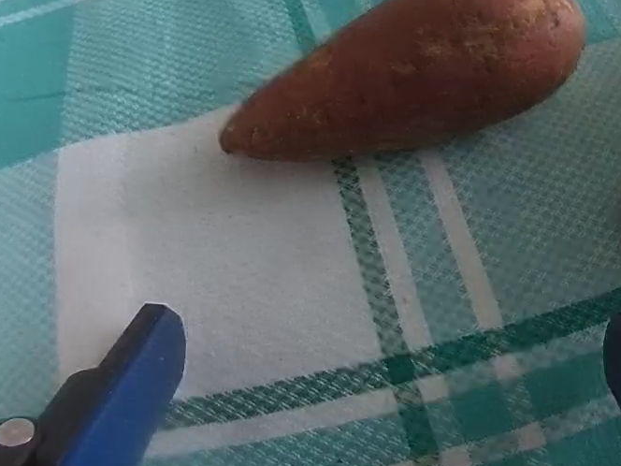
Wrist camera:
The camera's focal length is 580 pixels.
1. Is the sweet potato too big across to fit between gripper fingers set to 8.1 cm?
no
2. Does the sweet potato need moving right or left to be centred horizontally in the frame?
left
